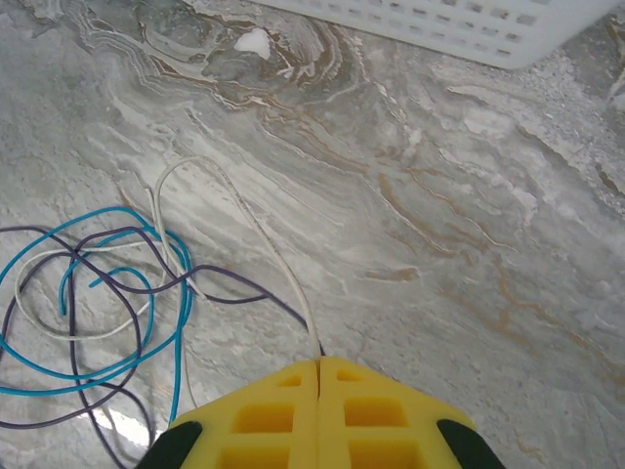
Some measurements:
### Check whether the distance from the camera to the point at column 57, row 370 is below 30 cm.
Yes.

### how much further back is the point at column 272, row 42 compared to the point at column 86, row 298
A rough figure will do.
It's 3 cm deeper.

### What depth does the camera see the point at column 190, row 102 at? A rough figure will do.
It's about 21 cm away.

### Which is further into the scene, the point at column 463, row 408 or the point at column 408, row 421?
The point at column 463, row 408 is the farther one.

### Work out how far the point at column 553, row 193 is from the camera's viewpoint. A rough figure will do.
Close to 18 cm.

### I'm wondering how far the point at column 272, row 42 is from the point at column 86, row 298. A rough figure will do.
About 17 cm.

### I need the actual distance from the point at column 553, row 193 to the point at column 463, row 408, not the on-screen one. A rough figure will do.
I get 11 cm.

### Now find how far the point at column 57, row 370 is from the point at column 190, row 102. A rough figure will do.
Looks like 15 cm.

